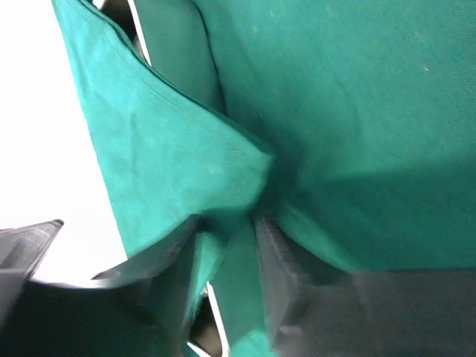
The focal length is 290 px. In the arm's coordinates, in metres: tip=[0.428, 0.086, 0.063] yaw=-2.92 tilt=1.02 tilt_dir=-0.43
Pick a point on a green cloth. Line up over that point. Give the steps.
Green cloth: pixel (344, 137)
Where the gripper would land: (231, 218)
Gap right in the picture ≈ 0.040 m
Gap up in the picture ≈ 0.043 m
Picture right, in the arm's axes = (cos(yaw), sin(yaw)) = (cos(-2.92), sin(-2.92)) = (-0.976, -0.220)
Picture up, in the arm's axes = (-sin(yaw), cos(yaw)) = (0.220, -0.976)
Move = gap right × picture right + gap up × picture up = 0.040 × (-0.976, -0.220) + 0.043 × (0.220, -0.976) = (-0.030, -0.051) m
Target = tip + move = (0.428, 0.086) + (-0.030, -0.051) = (0.398, 0.035) m
Length of the move = √((-0.030)² + (-0.051)²) = 0.059 m
Lined up before the move (within 0.02 m)? 0.059 ≥ 0.02, so no
